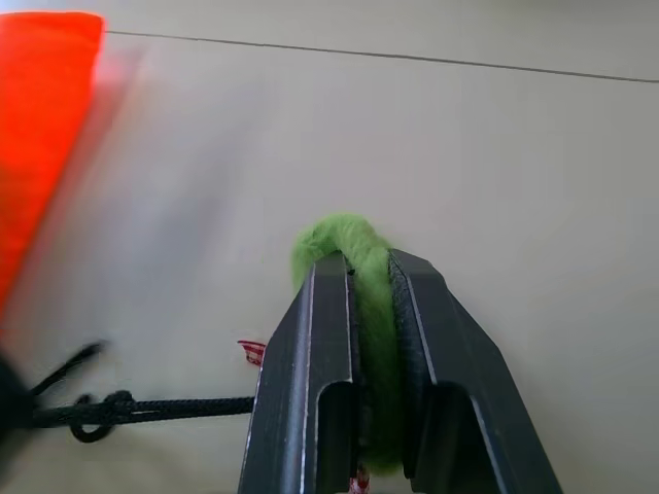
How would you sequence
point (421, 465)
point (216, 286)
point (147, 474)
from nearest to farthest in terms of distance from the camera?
point (421, 465) < point (147, 474) < point (216, 286)

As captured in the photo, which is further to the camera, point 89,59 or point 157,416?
point 89,59

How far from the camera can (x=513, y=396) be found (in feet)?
0.192

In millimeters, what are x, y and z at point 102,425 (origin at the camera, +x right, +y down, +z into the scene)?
(-58, 47, 105)

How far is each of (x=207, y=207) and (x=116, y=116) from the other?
85 mm

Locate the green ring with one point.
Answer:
(350, 248)

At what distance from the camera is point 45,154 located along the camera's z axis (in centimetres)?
16.6

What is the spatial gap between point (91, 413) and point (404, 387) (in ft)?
0.288

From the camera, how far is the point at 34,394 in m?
0.112

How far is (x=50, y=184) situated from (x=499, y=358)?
6.93 inches

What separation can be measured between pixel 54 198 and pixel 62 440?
0.101 metres

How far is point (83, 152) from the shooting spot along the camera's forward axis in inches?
7.02

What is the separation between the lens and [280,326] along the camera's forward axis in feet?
0.224

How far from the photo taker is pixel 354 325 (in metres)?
0.064

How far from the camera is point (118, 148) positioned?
0.588 feet

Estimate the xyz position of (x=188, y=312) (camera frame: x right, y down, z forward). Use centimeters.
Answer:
(-4.1, 2.0, 12.4)

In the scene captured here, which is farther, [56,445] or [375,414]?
[56,445]

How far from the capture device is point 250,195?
15.1cm
